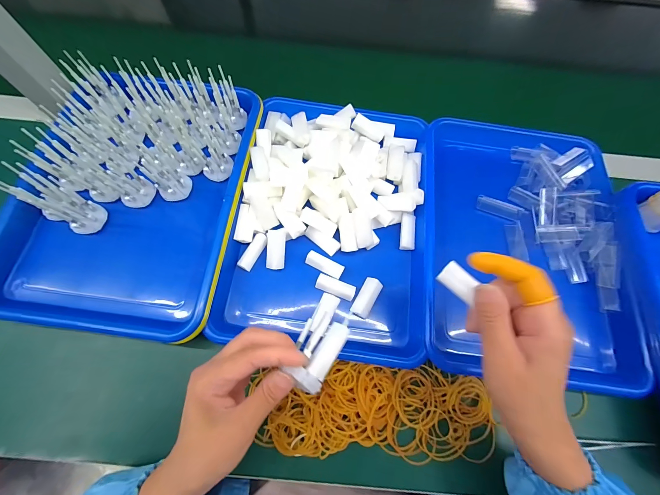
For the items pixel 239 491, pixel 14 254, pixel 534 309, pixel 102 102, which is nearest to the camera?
pixel 534 309

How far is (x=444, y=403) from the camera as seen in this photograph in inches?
11.71

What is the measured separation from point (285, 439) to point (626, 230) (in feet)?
1.504

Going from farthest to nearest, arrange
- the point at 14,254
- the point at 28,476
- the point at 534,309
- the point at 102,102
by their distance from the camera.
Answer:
the point at 28,476, the point at 102,102, the point at 14,254, the point at 534,309

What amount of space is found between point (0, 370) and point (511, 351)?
90.2 centimetres

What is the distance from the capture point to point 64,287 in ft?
1.054

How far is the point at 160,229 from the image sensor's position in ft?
1.149

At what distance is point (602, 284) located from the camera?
1.136 ft

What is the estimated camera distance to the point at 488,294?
211 millimetres

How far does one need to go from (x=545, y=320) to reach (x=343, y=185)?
235 mm

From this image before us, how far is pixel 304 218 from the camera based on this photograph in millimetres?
340

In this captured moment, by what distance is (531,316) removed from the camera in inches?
7.86

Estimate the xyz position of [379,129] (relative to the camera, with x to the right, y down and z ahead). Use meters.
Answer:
(0.069, -0.165, 0.396)

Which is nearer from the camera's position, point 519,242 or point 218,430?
point 218,430

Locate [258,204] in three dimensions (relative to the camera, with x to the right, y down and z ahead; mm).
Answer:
(-86, -51, 340)

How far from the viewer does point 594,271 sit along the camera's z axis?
13.81 inches

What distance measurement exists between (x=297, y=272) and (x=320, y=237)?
0.051 metres

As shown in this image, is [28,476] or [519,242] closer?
[519,242]

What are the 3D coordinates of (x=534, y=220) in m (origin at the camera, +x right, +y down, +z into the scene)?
(0.264, -0.035, 0.368)

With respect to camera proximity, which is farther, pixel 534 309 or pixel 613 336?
pixel 613 336

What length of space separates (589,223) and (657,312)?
116mm

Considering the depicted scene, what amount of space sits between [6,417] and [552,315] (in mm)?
1018

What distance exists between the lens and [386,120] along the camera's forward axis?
40.9cm
